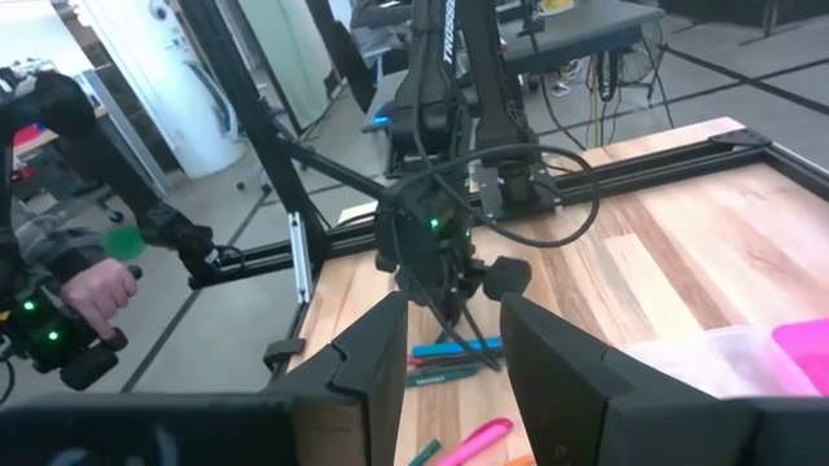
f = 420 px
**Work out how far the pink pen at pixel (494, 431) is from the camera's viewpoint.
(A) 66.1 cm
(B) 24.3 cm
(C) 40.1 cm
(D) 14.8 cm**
(C) 40.1 cm

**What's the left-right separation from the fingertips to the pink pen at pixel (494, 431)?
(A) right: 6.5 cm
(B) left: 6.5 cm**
(A) right: 6.5 cm

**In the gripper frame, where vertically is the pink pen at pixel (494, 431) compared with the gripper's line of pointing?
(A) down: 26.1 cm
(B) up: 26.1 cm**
(A) down: 26.1 cm

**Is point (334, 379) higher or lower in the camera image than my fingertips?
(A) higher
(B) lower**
(B) lower

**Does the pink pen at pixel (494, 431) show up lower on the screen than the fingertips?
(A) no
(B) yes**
(B) yes

